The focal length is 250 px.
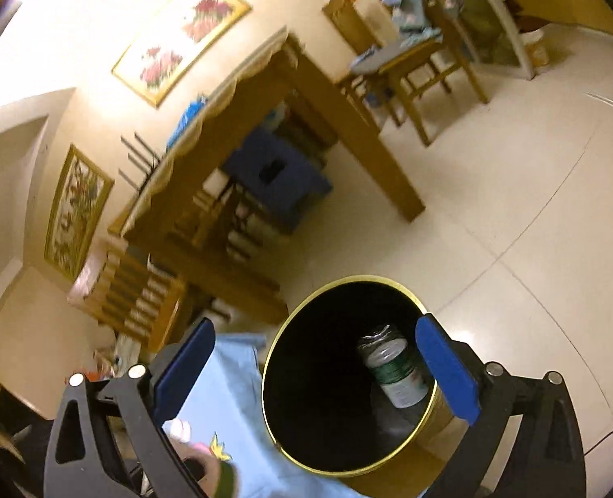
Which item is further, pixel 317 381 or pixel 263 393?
pixel 317 381

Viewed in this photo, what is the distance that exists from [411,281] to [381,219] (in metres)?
0.35

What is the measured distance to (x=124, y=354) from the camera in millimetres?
1300

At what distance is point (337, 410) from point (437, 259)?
57.5 centimetres

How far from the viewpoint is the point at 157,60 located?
4.598 feet

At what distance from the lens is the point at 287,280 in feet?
4.17

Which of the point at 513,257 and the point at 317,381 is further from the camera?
the point at 513,257

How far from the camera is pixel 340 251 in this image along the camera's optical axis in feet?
3.63

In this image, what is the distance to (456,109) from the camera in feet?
3.33

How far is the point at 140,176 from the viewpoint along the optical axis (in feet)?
6.49

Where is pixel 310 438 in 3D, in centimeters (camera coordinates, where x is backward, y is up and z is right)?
(-27.4, -26.2, 0.3)

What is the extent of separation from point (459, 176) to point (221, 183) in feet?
6.00

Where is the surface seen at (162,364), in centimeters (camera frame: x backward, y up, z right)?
(-7.3, -4.2, -5.3)

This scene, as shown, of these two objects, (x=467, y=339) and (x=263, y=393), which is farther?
(x=467, y=339)

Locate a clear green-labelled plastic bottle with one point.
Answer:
(394, 367)

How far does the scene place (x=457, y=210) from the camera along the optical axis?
0.76m

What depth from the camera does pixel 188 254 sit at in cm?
83.3

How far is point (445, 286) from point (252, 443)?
2.141 ft
